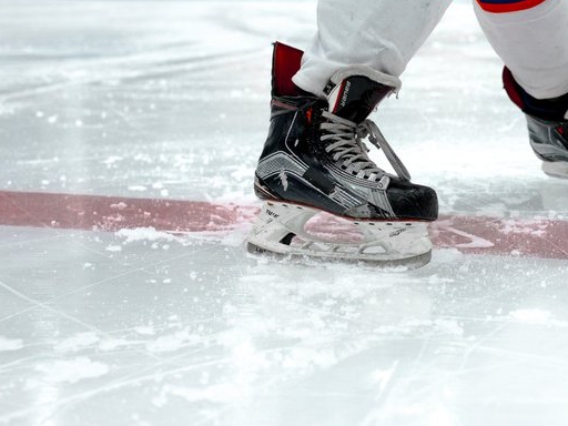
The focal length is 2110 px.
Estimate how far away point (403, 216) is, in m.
2.90
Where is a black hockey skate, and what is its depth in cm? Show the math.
Position in the image: (335, 174)
Edges: (274, 44), (383, 265)
Apparent span = √((383 − 274)² + (265 − 44)²) = 246 px
Actual span ≈ 34.3 cm
Distance from the camera = focal length × actual span / apparent span = 2110 × 34.3 / 246 = 294.2 cm
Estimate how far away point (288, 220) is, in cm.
295.6
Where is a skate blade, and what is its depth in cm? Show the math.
Position in the image: (314, 250)
Edges: (250, 232), (432, 250)
Apparent span = √((432 − 250)² + (250 − 232)²) = 183 px
Actual span ≈ 25.3 cm
Distance from the camera = focal length × actual span / apparent span = 2110 × 25.3 / 183 = 291.7 cm
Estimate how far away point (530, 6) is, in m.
3.45
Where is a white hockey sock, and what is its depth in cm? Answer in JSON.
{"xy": [371, 14], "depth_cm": 291.2}
